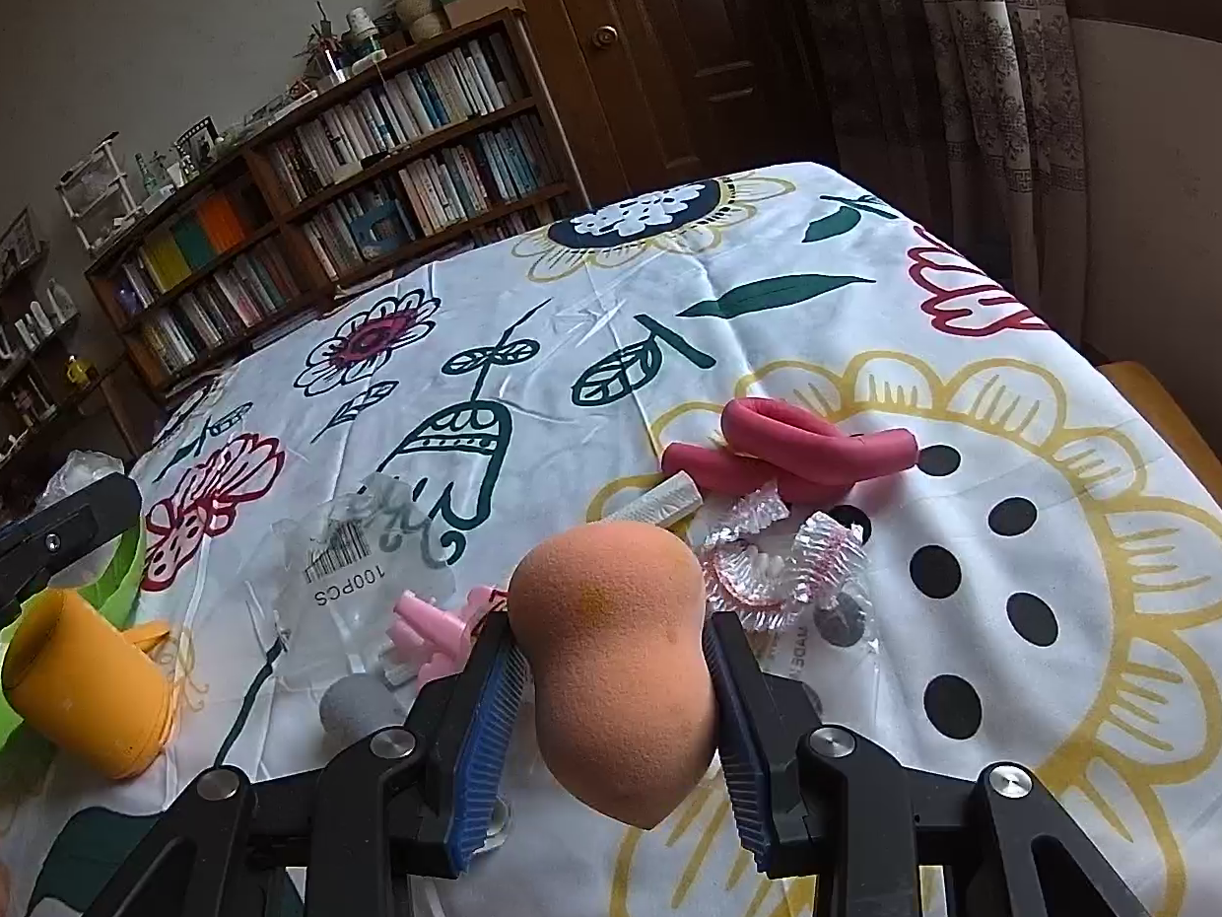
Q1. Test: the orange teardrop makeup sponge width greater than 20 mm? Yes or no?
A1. Yes

